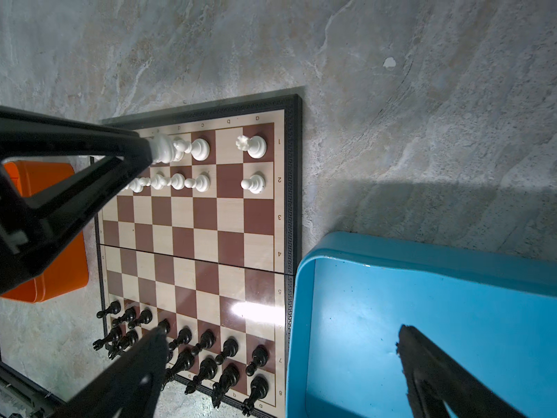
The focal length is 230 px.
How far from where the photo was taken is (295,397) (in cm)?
19.3

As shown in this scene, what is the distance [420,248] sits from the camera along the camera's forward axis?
163 mm

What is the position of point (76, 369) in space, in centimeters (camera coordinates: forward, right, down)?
(41.2, -34.7, 25.8)

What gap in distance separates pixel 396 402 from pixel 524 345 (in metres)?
0.100

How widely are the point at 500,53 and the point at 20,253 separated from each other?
0.281m

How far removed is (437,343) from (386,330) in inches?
1.38

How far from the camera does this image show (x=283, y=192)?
0.205 meters

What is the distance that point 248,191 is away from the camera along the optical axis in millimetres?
221

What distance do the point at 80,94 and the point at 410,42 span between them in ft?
1.368

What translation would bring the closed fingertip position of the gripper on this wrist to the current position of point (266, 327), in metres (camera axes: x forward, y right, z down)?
(0.129, -0.011, 0.056)

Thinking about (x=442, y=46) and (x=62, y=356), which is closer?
(x=442, y=46)

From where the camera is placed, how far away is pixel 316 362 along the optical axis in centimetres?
22.0

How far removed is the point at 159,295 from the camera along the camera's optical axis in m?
0.282

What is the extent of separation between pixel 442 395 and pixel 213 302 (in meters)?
0.218

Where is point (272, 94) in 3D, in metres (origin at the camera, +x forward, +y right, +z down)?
(0.217, -0.005, -0.100)

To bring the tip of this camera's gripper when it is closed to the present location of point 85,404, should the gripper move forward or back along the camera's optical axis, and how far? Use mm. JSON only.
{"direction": "back", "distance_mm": 35}

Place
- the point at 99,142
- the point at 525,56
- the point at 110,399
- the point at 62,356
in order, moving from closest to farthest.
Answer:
the point at 110,399 < the point at 99,142 < the point at 525,56 < the point at 62,356

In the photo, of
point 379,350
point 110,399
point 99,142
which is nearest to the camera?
point 110,399

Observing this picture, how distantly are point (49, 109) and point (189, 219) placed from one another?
333 mm

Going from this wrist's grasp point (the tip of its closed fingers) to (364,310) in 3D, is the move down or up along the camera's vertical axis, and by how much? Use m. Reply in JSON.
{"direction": "down", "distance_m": 0.030}

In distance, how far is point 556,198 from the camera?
0.145 metres

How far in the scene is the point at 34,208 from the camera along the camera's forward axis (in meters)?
0.119

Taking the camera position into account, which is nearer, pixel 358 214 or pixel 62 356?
pixel 358 214

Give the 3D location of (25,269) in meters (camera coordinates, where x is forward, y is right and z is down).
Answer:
(0.101, -0.106, 0.024)

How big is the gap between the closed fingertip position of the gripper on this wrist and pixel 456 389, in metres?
0.057

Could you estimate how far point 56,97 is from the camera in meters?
0.363

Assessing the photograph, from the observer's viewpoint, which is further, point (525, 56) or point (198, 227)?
point (198, 227)
